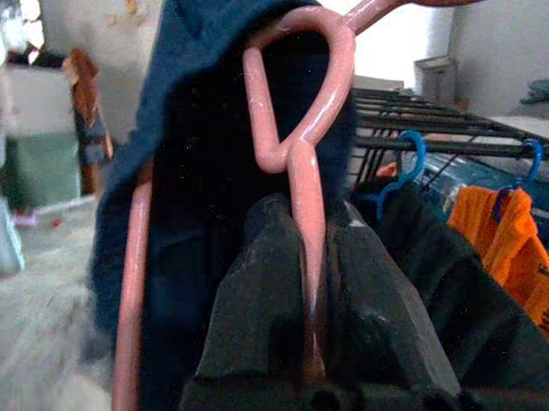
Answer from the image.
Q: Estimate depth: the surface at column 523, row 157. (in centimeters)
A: The depth is 44.4 cm.
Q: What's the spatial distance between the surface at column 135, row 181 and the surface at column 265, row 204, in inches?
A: About 2.7 in, straight-line.
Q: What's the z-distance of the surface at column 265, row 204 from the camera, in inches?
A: That's 3.5 in.
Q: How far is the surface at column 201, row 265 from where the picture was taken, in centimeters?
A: Depth: 15.8 cm.
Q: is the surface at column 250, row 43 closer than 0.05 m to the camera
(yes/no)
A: no
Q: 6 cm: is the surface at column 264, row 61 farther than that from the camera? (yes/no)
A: yes
